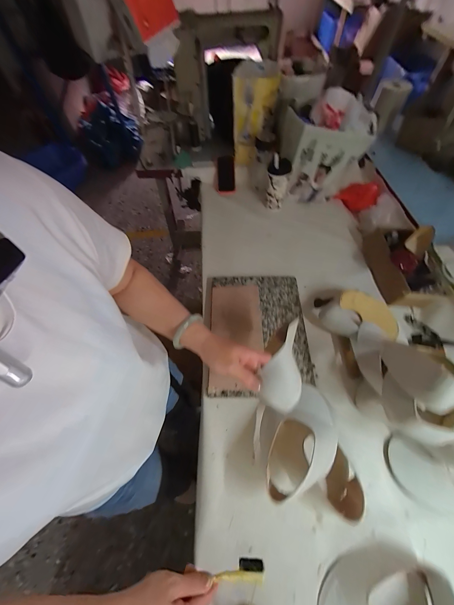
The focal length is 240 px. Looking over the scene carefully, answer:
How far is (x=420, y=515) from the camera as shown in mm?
495

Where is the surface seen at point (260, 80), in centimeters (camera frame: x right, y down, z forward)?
(12.1, -80.5, 85.6)

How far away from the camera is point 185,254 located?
1.736 metres

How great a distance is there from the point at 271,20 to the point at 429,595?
1597mm

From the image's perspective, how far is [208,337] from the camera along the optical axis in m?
0.387

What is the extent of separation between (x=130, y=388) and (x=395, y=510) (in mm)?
622

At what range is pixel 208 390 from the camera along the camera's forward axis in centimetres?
61.3

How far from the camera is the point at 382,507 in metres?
0.506

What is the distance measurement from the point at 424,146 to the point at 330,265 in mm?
789

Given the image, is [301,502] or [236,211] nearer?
[301,502]

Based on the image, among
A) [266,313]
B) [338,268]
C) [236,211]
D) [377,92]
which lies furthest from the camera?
[377,92]

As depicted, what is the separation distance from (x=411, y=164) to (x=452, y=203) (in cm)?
25.4

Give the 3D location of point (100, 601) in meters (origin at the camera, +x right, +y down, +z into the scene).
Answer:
(-0.163, 0.386, 0.304)

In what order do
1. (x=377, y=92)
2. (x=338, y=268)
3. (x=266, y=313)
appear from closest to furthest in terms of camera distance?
(x=266, y=313)
(x=338, y=268)
(x=377, y=92)

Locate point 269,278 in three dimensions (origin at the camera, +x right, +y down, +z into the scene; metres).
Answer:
(0.143, -0.080, 0.797)

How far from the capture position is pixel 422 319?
2.396 feet

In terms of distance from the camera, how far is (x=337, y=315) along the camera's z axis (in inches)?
24.98

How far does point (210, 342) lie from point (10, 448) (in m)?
0.252

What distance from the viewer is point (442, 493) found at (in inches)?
19.63

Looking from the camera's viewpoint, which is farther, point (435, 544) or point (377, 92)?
point (377, 92)

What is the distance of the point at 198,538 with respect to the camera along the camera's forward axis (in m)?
0.503

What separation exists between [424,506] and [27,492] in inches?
28.20

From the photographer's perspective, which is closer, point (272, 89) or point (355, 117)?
point (355, 117)
